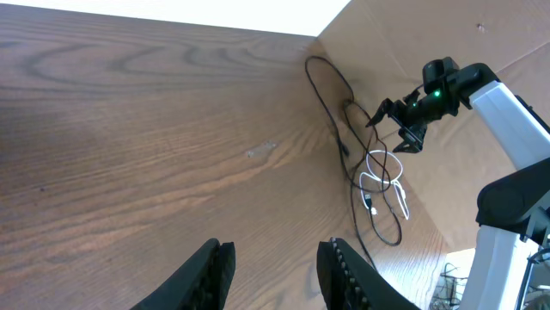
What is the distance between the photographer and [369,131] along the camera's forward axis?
871mm

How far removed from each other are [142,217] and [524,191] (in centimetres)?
49.8

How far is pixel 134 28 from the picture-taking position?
19.05 inches

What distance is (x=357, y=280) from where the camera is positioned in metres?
0.069

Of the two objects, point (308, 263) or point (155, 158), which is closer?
point (155, 158)

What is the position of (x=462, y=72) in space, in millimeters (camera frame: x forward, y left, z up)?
(514, -345, 153)

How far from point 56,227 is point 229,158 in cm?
25.4

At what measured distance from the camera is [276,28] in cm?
77.7

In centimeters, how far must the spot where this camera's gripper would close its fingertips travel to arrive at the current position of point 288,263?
39.3

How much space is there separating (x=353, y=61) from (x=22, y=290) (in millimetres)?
896

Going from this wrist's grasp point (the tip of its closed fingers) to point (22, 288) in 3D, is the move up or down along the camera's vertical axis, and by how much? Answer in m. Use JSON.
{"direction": "down", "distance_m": 0.092}

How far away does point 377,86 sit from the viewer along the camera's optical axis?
85.6 cm

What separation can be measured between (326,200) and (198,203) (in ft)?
0.935

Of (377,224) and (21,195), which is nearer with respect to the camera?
(21,195)

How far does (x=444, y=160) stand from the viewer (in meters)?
0.792

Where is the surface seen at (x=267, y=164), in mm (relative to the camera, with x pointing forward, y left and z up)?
(534, 18, -18)

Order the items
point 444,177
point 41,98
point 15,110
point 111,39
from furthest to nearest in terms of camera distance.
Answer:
point 444,177, point 111,39, point 41,98, point 15,110

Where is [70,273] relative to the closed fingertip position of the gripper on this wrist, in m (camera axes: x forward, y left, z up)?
(0.192, 0.213, -0.089)

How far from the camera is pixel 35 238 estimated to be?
0.927 ft

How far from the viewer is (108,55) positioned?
1.408ft

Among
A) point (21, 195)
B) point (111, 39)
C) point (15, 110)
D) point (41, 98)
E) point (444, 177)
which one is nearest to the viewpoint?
point (21, 195)

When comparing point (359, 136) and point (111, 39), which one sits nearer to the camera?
point (111, 39)

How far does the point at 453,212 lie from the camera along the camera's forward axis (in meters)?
0.814

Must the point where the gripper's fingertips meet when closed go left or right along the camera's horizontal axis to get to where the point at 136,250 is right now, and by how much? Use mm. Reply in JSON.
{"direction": "left", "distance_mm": 169}

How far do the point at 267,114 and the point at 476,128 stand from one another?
0.559m

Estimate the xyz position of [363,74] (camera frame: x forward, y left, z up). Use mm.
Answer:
(874, -272, 253)

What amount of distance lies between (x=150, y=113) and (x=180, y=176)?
11.0cm
